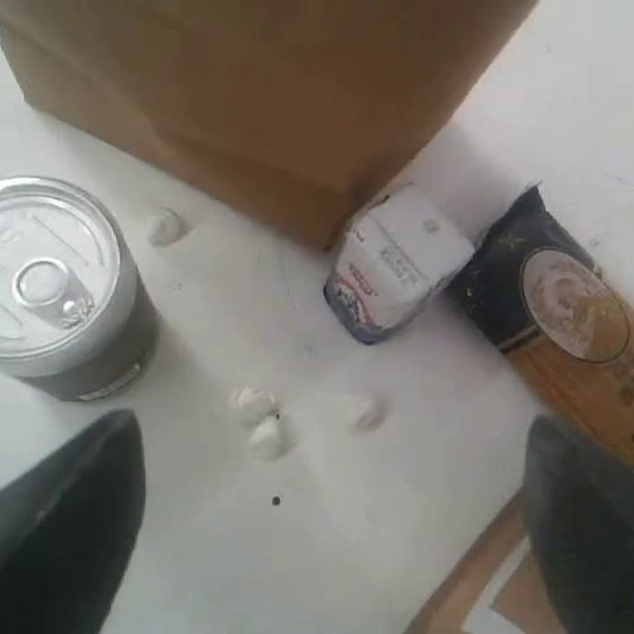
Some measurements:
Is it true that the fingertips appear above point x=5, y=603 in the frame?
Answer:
yes
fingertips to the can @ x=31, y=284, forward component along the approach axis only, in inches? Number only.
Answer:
5.0
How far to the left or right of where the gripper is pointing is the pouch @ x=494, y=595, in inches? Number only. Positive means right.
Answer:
2.9
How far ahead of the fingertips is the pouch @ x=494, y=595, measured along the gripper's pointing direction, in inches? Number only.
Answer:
4.9
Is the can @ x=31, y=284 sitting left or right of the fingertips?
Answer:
left
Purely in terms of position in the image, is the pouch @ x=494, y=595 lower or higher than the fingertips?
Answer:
lower
